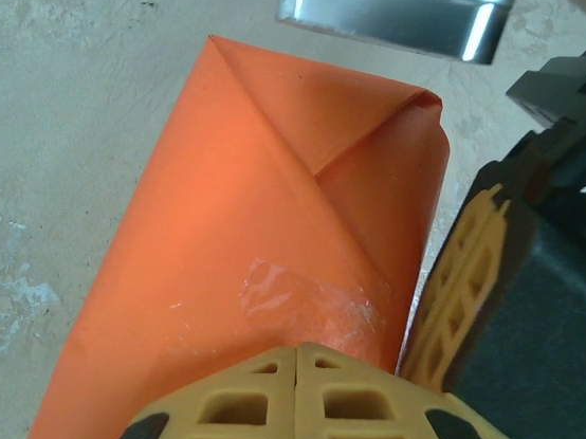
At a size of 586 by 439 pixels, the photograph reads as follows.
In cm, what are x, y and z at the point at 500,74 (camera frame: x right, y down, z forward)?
(16.5, -11.5, 32.3)

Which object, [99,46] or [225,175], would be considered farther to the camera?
[99,46]

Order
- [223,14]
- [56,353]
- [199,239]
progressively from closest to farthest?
[199,239]
[56,353]
[223,14]

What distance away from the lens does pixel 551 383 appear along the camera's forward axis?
0.070 m

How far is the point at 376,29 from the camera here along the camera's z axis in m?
0.064

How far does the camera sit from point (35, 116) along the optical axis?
0.265m

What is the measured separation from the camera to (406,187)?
11.6 cm

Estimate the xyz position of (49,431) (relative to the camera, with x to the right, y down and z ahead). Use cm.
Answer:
(-5.2, 4.5, 8.8)

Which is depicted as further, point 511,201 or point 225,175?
point 225,175

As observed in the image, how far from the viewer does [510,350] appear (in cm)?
7.1

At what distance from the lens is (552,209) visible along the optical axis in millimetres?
67

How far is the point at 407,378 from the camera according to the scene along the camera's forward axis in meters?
0.102

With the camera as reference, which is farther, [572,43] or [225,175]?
[572,43]

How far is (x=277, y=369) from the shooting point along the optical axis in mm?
80

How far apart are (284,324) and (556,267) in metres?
0.057

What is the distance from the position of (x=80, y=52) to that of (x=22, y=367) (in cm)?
20.6

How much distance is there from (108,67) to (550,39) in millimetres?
353

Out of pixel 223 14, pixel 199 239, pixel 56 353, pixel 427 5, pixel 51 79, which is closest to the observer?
pixel 427 5

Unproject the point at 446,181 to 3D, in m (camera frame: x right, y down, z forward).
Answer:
(0.108, -0.027, 0.289)

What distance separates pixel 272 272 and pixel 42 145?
9.10 inches

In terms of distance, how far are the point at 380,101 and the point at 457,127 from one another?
217 mm

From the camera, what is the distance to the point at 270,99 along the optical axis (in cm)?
11.1

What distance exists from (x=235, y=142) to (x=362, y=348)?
60mm
